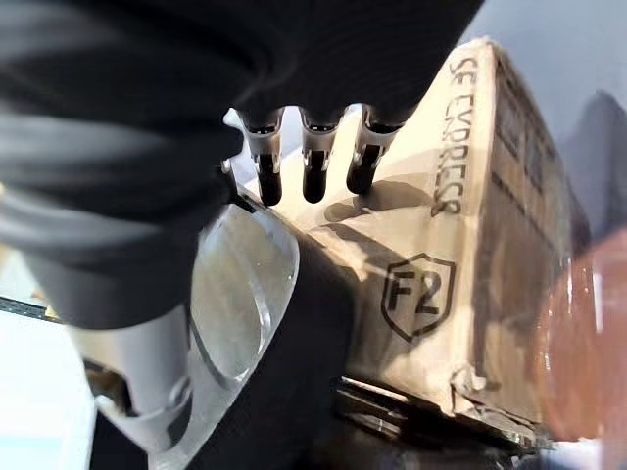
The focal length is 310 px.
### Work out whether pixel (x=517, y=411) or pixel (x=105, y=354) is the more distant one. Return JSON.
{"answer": "pixel (x=517, y=411)"}

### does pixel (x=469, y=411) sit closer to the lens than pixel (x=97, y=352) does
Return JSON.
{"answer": false}

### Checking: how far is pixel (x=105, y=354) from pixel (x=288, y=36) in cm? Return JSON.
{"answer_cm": 7.8}

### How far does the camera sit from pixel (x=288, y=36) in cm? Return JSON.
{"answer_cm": 6.1}

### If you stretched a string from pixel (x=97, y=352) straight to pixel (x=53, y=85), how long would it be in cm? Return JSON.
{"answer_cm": 5.4}

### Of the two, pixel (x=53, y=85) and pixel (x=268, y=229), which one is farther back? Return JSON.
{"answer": "pixel (x=268, y=229)"}

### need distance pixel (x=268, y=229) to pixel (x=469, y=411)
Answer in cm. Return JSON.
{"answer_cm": 10.2}

